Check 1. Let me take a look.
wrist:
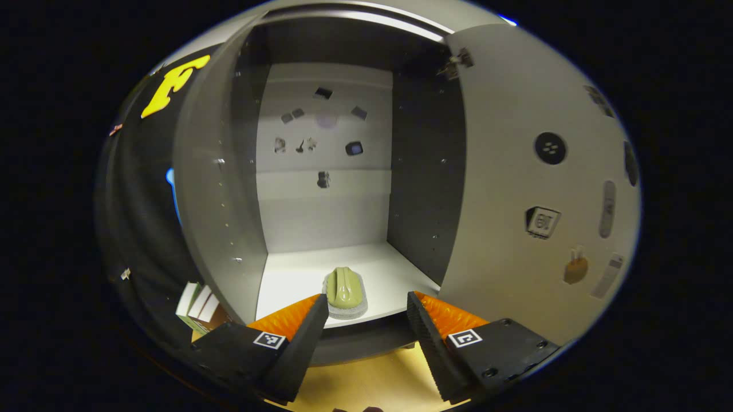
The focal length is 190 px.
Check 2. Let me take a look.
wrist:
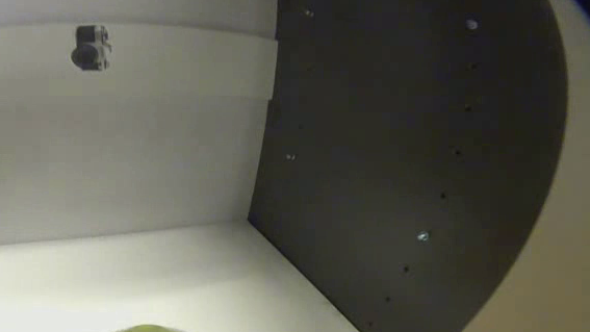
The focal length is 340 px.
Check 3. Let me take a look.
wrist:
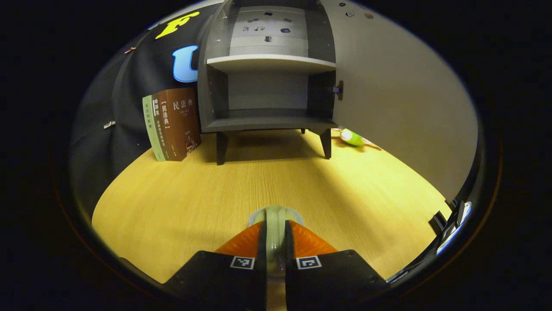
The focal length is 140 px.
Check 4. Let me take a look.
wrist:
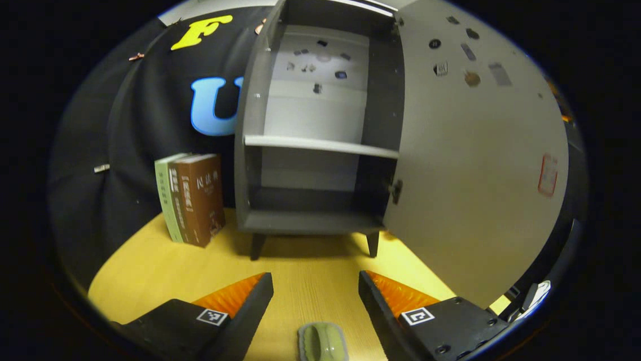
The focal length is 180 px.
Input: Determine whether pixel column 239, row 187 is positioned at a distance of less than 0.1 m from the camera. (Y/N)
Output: N
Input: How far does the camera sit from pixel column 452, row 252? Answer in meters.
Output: roughly 0.203 m
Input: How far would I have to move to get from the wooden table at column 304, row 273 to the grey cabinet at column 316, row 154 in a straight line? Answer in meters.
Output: roughly 0.417 m
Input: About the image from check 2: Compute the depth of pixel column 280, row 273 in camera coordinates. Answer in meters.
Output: roughly 0.311 m
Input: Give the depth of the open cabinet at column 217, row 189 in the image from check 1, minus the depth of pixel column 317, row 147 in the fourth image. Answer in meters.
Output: -0.161 m
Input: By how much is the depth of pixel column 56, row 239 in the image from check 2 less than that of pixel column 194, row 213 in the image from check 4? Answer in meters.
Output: 0.121 m
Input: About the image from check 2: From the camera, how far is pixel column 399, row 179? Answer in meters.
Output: roughly 0.239 m
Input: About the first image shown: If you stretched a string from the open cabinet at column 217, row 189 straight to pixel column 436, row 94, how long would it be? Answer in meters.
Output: roughly 0.424 m
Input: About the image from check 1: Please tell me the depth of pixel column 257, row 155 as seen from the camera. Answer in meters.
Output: roughly 0.377 m
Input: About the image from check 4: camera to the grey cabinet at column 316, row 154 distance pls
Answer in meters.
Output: roughly 0.604 m
